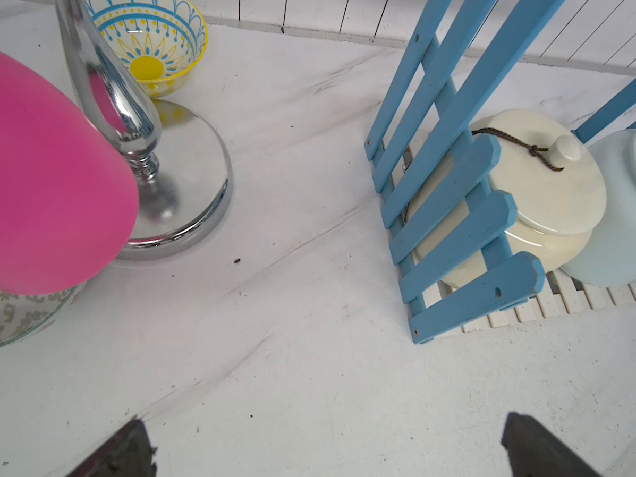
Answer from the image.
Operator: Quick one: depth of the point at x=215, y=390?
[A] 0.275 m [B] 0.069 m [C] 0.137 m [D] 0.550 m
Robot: [A]
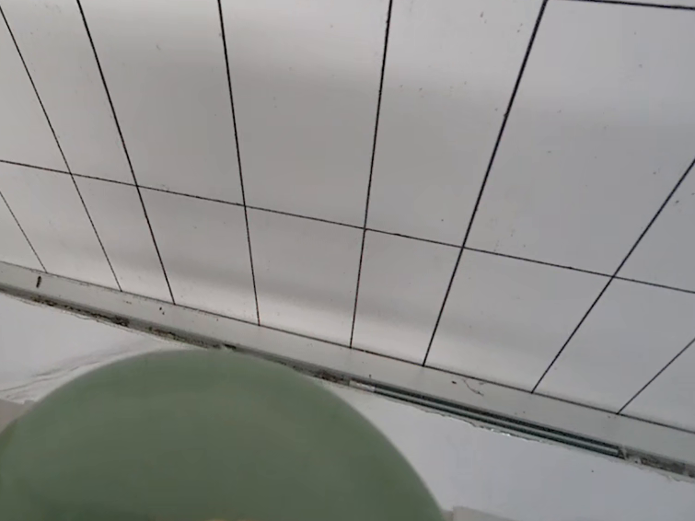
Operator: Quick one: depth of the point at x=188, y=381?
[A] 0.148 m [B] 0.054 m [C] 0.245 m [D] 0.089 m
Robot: [D]
